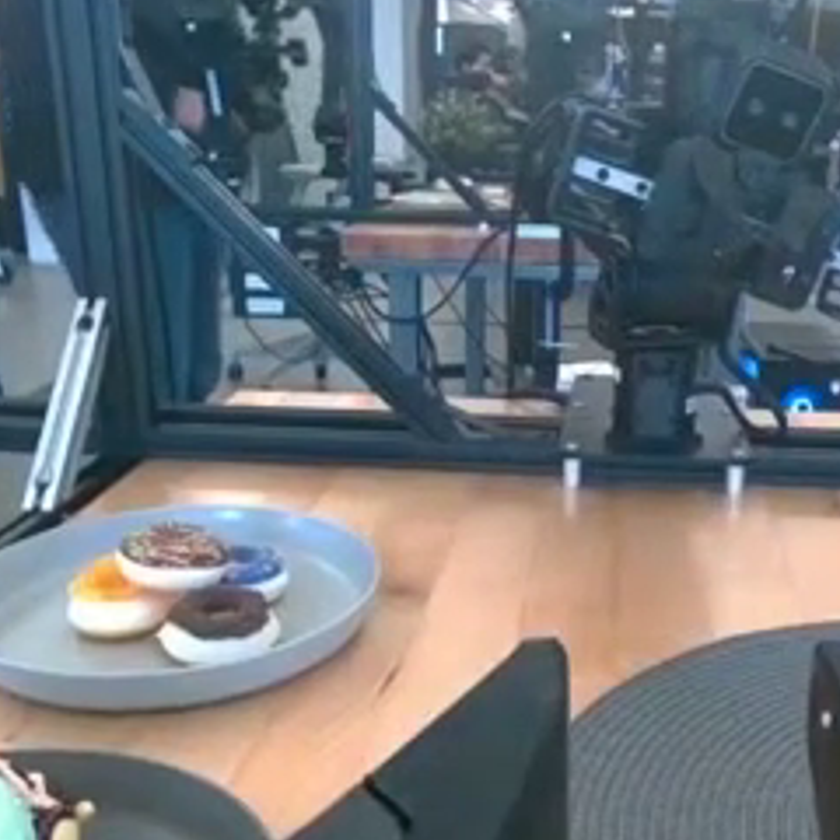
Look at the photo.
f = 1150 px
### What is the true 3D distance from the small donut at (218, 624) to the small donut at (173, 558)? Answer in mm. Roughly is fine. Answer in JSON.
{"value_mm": 45}

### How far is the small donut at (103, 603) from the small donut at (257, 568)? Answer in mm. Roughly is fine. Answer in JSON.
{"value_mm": 71}

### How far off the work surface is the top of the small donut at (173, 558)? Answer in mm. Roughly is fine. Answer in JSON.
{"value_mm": 42}

